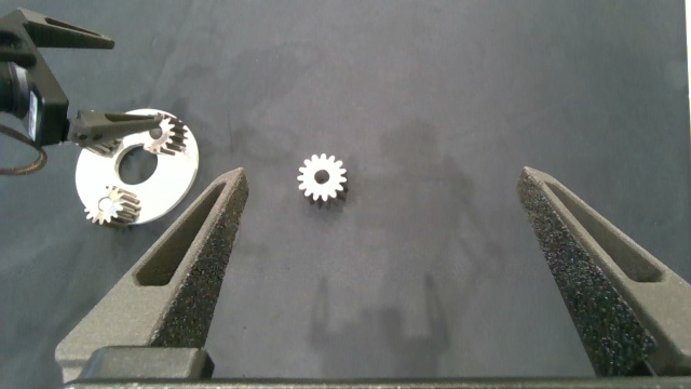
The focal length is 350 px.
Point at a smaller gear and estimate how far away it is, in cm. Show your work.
Pixel: (166, 144)
Edges: (161, 153), (177, 119)
Span in pixels = √((177 - 161)² + (153 - 119)²) = 38 px
Physical span ≈ 4.3 cm
Distance = focal length · physical span / span in pixels = 350 · 4.3 / 38 = 39.6 cm
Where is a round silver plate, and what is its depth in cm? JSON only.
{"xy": [162, 190], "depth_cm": 38.5}
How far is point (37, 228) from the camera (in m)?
0.388
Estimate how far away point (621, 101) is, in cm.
39.7
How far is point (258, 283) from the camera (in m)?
0.358
